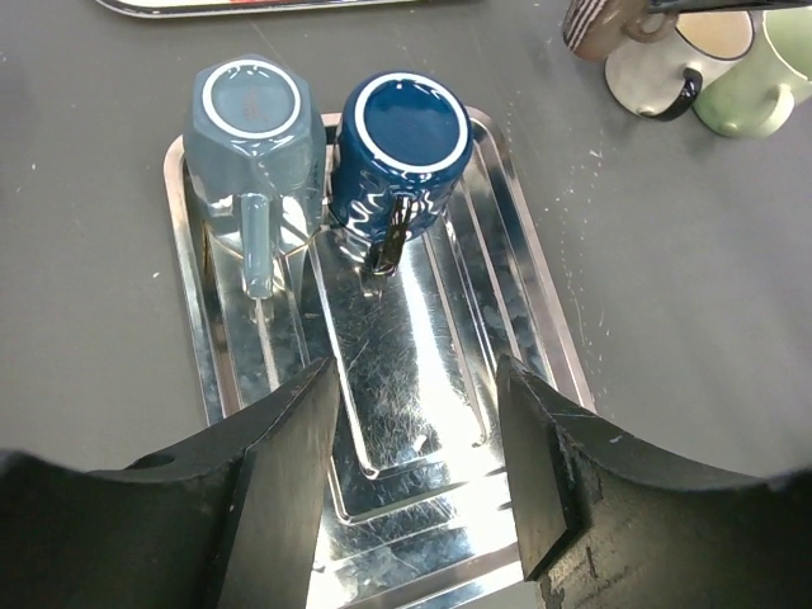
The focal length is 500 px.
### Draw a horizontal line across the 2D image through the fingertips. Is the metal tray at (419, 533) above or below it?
Below

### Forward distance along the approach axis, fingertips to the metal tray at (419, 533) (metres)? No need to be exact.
0.01 metres

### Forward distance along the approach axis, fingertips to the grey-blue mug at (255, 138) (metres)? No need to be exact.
0.14 metres

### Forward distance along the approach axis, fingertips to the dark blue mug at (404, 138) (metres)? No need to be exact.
0.18 metres

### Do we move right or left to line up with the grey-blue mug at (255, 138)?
Left

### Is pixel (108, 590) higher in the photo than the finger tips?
No

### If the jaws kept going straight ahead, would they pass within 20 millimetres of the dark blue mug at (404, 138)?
No

